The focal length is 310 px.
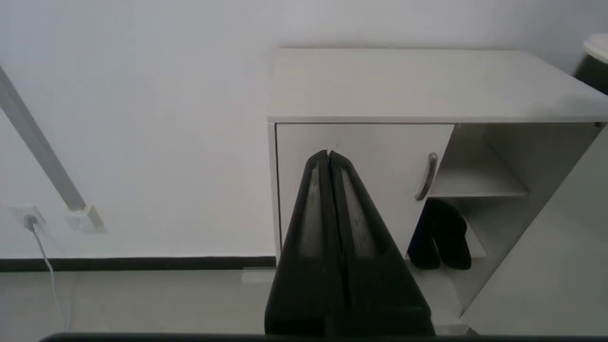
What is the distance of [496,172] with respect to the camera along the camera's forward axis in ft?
2.186

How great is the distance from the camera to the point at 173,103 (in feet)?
2.238

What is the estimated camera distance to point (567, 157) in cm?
52.4

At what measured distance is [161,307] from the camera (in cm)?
100.2

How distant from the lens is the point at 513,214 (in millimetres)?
660

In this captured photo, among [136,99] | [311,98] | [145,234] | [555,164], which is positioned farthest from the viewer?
[145,234]

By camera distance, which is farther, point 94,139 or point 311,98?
point 94,139

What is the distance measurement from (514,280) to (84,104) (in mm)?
1014

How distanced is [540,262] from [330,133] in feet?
1.759

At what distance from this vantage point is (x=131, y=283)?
1051mm

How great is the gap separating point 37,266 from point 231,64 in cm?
102.5

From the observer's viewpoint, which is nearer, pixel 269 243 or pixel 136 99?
pixel 136 99

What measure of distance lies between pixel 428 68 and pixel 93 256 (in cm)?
113.3

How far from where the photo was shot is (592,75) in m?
0.636

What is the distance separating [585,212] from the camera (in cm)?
52.1

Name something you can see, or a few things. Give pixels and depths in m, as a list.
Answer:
- closed door (399, 152): 0.440 m

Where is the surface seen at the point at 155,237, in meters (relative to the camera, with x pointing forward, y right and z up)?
(0.974, -0.461, -0.195)

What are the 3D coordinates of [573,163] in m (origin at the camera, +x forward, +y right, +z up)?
(0.511, 0.452, 0.018)
